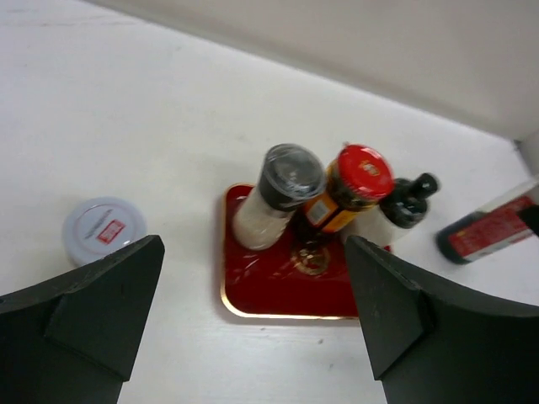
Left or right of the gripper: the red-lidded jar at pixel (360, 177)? Right
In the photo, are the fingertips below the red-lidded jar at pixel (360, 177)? Yes
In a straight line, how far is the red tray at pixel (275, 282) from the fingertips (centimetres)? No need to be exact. 25cm
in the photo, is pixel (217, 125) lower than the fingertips No
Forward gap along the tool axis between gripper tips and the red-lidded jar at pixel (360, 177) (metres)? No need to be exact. 0.15m
